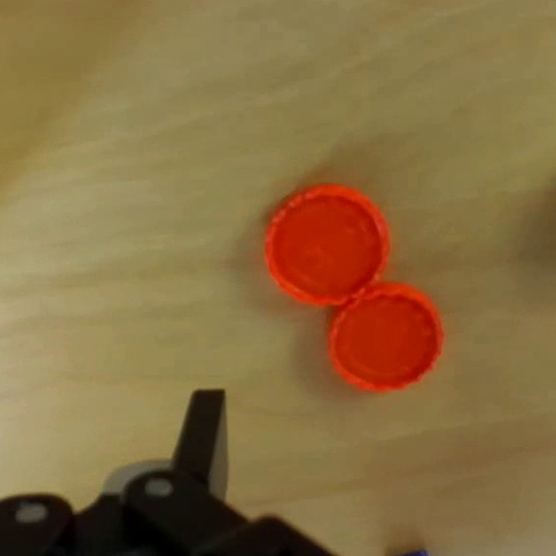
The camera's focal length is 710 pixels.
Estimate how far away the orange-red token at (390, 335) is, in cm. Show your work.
Physical size ≈ 3.1 cm
Opposite edges: (339, 370), (433, 307)
Size in pixels = √((433 - 339)² + (370 - 307)²) = 113 px
Distance from the camera = focal length · physical size / size in pixels = 710 · 3.1 / 113 = 19.5 cm
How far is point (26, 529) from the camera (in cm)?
10.2
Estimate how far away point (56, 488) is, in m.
0.22
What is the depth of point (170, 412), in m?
0.21
